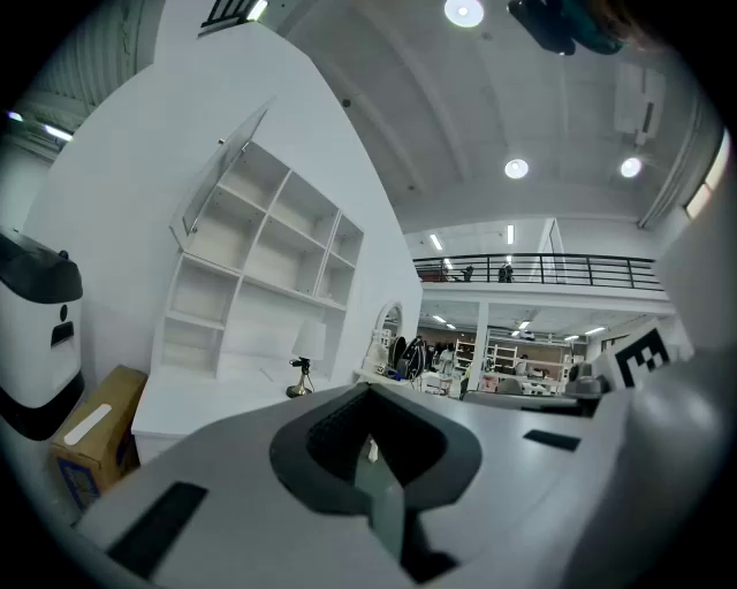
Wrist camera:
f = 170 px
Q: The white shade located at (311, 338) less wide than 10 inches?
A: Yep
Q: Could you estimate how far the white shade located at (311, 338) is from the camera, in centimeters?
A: I'd estimate 80.1 centimeters.
